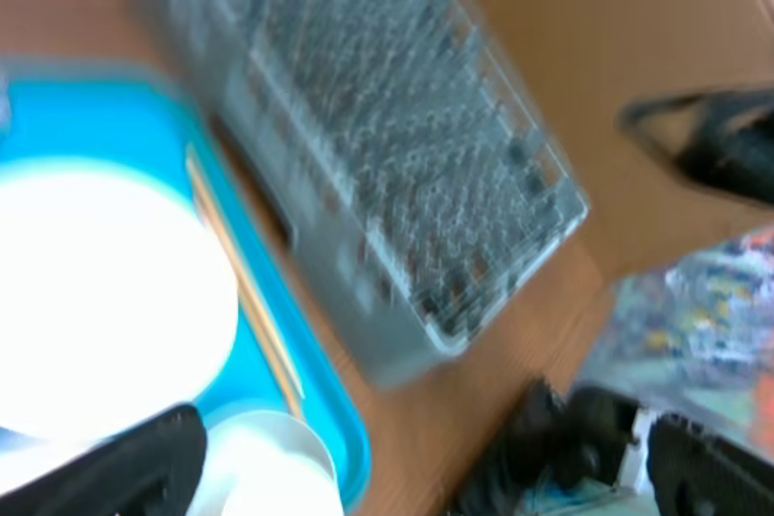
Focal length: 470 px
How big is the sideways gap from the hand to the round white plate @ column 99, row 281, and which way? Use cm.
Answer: 23.2cm to the left
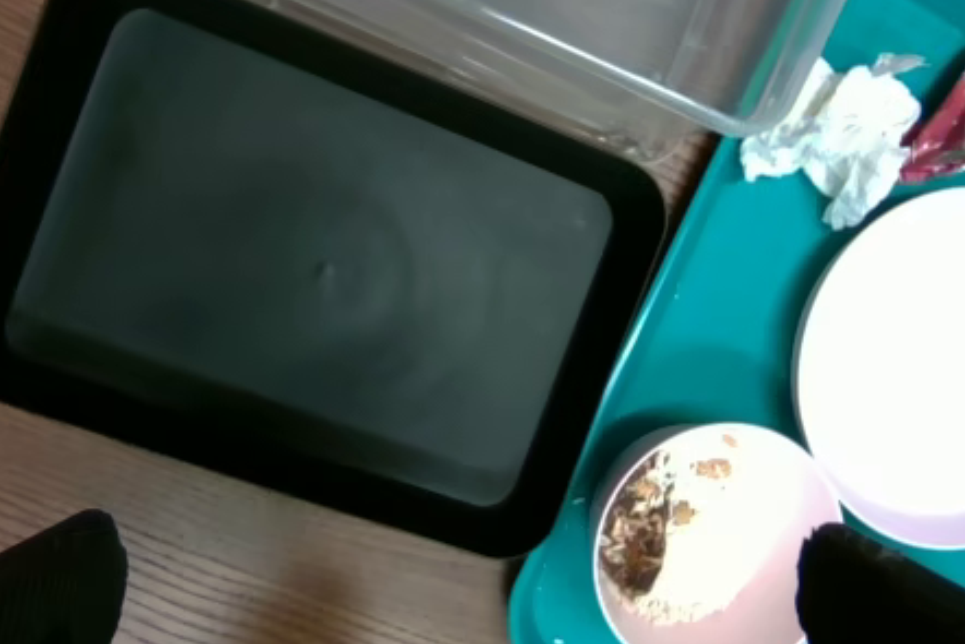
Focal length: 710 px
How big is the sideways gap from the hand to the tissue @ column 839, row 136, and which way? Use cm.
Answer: 17.8cm to the right
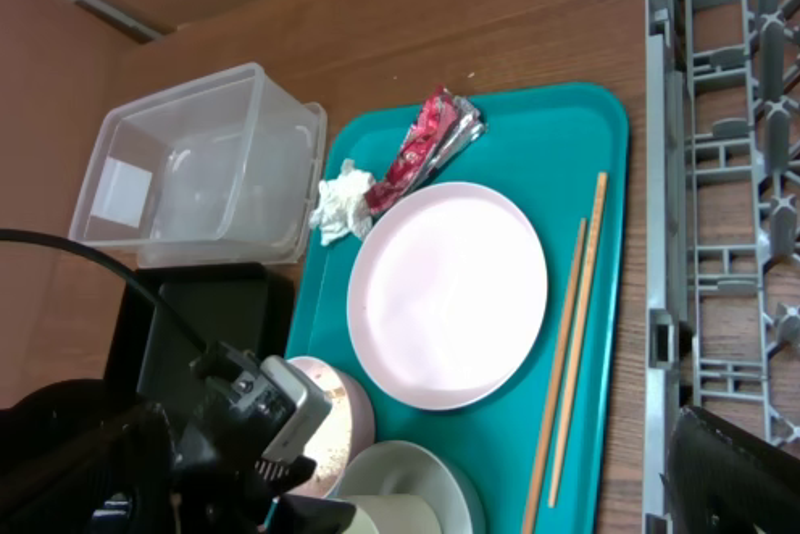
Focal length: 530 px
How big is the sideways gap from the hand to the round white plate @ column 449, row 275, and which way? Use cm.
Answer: 2.4cm to the right
